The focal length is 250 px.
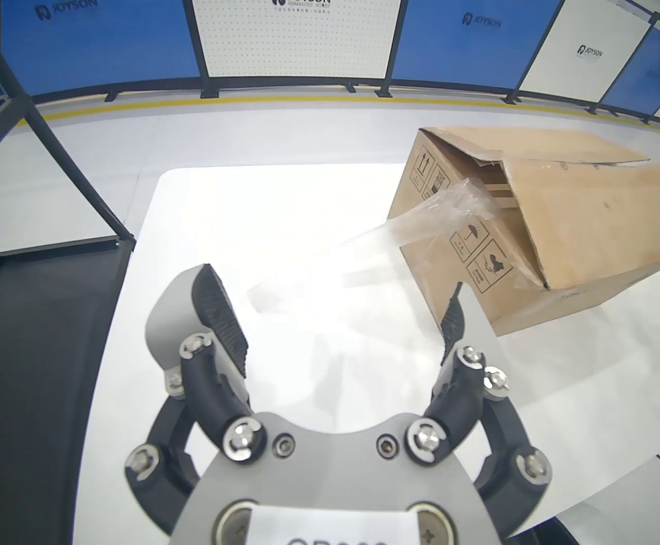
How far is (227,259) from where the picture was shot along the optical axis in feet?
1.184

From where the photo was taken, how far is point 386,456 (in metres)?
0.062

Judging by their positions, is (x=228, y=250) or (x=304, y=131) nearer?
(x=228, y=250)

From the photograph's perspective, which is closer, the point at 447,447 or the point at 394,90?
the point at 447,447

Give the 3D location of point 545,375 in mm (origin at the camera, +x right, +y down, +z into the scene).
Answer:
(277, 137, 311)

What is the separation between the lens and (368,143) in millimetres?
1693

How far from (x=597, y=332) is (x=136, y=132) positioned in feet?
7.582

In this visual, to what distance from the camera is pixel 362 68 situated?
2016 millimetres

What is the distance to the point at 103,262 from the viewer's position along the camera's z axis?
525 mm

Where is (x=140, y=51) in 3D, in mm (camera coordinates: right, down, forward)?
(-1354, -1522, 1543)

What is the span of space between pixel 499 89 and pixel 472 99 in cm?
34.8

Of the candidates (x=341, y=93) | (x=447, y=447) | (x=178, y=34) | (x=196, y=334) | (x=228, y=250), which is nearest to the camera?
(x=447, y=447)

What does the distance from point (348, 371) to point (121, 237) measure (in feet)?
2.037

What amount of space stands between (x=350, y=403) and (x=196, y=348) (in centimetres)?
23.7

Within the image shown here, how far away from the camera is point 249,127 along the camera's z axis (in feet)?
5.501

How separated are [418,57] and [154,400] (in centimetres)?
282.6

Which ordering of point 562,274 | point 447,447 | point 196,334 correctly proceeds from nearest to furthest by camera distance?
1. point 447,447
2. point 196,334
3. point 562,274

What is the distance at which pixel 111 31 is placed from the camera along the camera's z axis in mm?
1398

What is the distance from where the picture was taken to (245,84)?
1.906 m

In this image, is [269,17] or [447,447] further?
[269,17]

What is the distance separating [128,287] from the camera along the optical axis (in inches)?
12.68

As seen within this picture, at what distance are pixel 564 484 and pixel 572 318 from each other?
9.24 inches

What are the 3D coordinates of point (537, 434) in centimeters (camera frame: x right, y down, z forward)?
(23.6, 19.1, 27.0)
